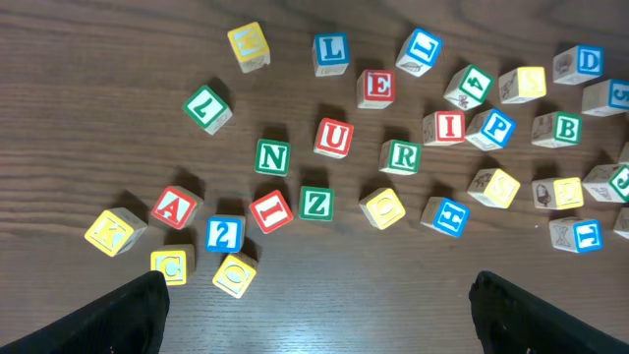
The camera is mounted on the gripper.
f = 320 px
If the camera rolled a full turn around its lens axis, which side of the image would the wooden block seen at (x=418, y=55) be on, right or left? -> Right.
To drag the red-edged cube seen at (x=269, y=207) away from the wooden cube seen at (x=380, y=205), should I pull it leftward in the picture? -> Yes.
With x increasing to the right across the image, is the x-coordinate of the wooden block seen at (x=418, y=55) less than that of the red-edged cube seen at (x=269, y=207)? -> No.
